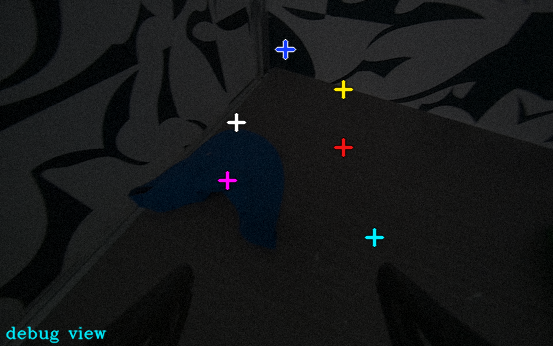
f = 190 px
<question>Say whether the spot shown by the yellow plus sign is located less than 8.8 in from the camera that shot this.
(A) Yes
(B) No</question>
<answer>B</answer>
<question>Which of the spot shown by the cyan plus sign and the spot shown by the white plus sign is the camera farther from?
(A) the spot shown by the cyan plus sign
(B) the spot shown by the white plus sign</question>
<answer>B</answer>
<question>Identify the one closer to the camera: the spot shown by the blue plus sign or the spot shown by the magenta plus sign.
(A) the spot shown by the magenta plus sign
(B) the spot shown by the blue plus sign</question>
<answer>A</answer>
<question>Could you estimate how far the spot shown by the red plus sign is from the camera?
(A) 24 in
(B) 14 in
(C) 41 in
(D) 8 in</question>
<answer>B</answer>
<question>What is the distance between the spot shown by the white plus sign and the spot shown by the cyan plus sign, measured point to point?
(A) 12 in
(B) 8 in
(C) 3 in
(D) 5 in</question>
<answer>A</answer>
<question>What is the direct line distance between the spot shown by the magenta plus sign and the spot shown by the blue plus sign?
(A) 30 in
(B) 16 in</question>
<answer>B</answer>
